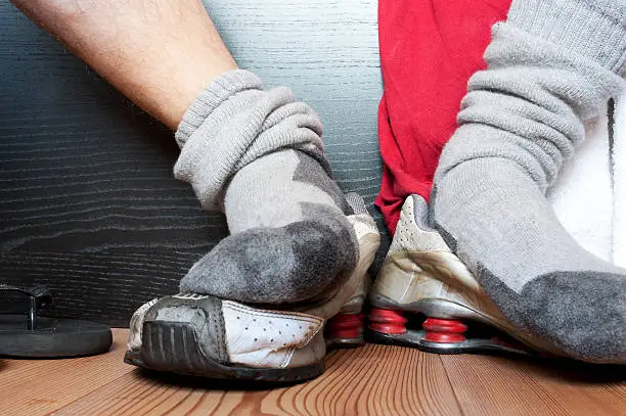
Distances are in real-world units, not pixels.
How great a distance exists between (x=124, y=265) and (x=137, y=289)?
38 millimetres

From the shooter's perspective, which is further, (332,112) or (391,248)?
(332,112)

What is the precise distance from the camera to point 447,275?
0.67 metres

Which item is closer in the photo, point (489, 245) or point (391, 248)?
point (489, 245)

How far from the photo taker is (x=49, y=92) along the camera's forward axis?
0.92m

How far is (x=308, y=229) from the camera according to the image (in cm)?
50

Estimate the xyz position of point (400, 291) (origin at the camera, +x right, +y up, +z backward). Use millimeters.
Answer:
(97, -93, -739)

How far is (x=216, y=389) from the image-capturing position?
48 cm

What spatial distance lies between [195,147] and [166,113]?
0.09 metres

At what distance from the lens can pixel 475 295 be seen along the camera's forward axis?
648mm

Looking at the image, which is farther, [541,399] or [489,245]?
[489,245]

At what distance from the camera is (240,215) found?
0.58 metres

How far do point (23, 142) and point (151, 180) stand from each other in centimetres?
19

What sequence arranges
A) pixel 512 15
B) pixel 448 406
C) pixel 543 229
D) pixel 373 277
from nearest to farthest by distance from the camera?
pixel 448 406 < pixel 543 229 < pixel 512 15 < pixel 373 277

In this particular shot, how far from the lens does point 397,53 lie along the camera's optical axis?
856mm

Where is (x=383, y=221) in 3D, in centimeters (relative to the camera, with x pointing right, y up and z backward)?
(9, -2, -88)

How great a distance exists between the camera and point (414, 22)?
86cm

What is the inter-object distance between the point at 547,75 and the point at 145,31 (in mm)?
393

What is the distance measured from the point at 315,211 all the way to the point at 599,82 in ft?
1.01

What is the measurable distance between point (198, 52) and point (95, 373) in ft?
1.05

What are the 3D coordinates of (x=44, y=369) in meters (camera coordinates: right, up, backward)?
(-0.24, -0.14, -0.59)

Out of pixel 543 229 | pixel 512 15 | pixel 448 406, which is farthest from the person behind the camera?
pixel 512 15

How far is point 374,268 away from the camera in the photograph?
873 mm
